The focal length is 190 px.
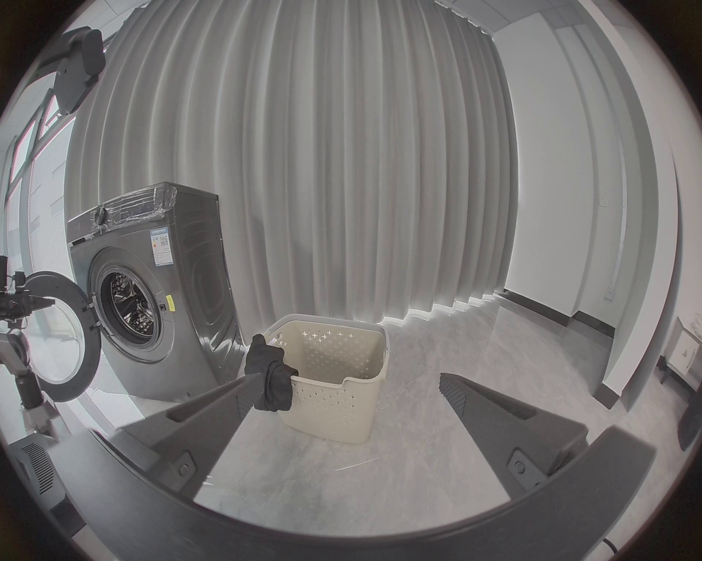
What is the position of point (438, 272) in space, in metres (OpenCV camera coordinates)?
(0.626, -0.052, 1.289)

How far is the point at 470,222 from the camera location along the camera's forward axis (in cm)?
121.5

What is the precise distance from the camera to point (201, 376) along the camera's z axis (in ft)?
1.774

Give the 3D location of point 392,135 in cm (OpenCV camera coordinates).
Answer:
(22.3, -79.3, 87.7)

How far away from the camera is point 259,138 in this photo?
704 millimetres

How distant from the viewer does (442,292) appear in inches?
53.01

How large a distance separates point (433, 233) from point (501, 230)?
0.813m

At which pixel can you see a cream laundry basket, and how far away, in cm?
(351, 409), 43.6 cm

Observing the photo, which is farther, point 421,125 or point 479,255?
point 479,255

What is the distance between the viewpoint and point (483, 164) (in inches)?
42.70

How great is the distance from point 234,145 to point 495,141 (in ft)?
5.939

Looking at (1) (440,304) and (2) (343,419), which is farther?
(1) (440,304)

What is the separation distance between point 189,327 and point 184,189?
44.8 centimetres

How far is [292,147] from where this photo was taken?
80.0 centimetres

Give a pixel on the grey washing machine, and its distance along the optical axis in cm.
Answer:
[191,292], 49.7 cm

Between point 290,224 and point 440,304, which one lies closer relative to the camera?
point 290,224

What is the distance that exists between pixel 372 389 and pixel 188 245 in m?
0.689

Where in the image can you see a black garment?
[270, 371]

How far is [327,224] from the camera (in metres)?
0.964

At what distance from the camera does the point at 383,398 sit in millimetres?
693
